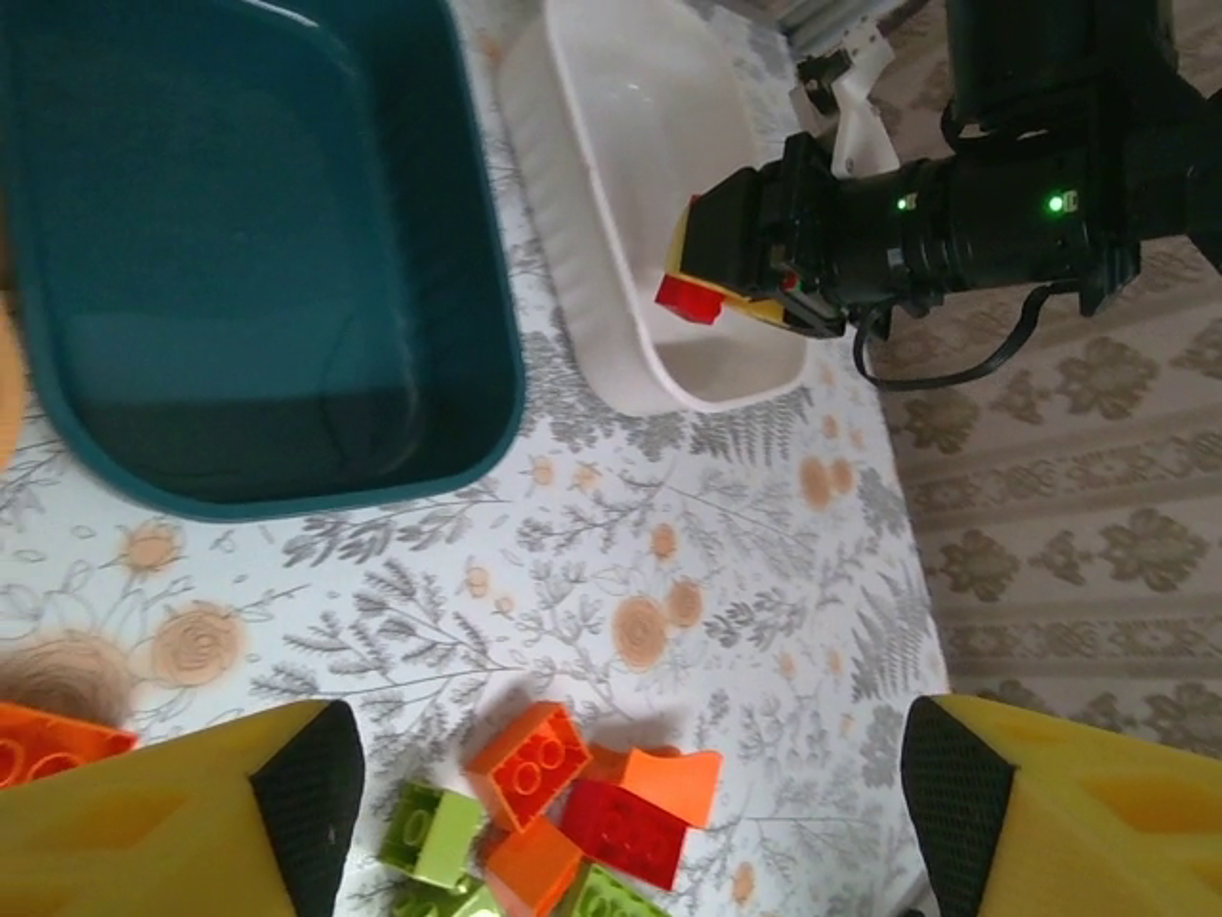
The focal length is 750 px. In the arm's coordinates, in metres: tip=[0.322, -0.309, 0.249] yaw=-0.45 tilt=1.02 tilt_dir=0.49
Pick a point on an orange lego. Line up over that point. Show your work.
Orange lego: at (41, 744)
Spot straight below the gripper: (167, 713)
Offset right in the picture ≈ -0.035 m
Offset up in the picture ≈ -0.008 m
Picture right, in the arm's axes = (cos(yaw), sin(yaw)) = (cos(-0.45), sin(-0.45)) = (0.900, -0.435)
Picture up, in the arm's axes = (-sin(yaw), cos(yaw)) = (0.435, 0.900)
Move = offset right × picture right + offset up × picture up = -0.035 × (0.900, -0.435) + (-0.008) × (0.435, 0.900) = (-0.035, 0.008) m
Target = tip + move = (0.322, -0.309) + (-0.035, 0.008) = (0.287, -0.301) m
Length of the move = √((-0.035)² + 0.008²) = 0.036 m
Lined up already (within 0.02 m)? 0.036 ≥ 0.02, so no
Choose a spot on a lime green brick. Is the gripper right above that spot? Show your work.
Lime green brick: at (434, 826)
Spot straight below the gripper: (167, 713)
Offset right in the picture ≈ 0.089 m
Offset up in the picture ≈ -0.042 m
Picture right, in the arm's axes = (cos(yaw), sin(yaw)) = (cos(-0.45), sin(-0.45)) = (0.900, -0.435)
Picture up, in the arm's axes = (-sin(yaw), cos(yaw)) = (0.435, 0.900)
Move = offset right × picture right + offset up × picture up = 0.089 × (0.900, -0.435) + (-0.042) × (0.435, 0.900) = (0.062, -0.077) m
Target = tip + move = (0.322, -0.309) + (0.062, -0.077) = (0.384, -0.386) m
Length of the move = √(0.062² + (-0.077)²) = 0.099 m
Lined up (within 0.02 m)? 0.099 ≥ 0.02, so no
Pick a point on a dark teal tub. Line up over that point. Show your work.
Dark teal tub: at (270, 310)
Spot straight below the gripper: (167, 713)
Offset right in the picture ≈ 0.012 m
Offset up in the picture ≈ 0.156 m
Picture right, in the arm's axes = (cos(yaw), sin(yaw)) = (cos(-0.45), sin(-0.45)) = (0.900, -0.435)
Picture up, in the arm's axes = (-sin(yaw), cos(yaw)) = (0.435, 0.900)
Move = offset right × picture right + offset up × picture up = 0.012 × (0.900, -0.435) + 0.156 × (0.435, 0.900) = (0.079, 0.135) m
Target = tip + move = (0.322, -0.309) + (0.079, 0.135) = (0.401, -0.174) m
Length of the move = √(0.079² + 0.135²) = 0.156 m
Lined up already (within 0.02 m)? 0.156 ≥ 0.02, so no
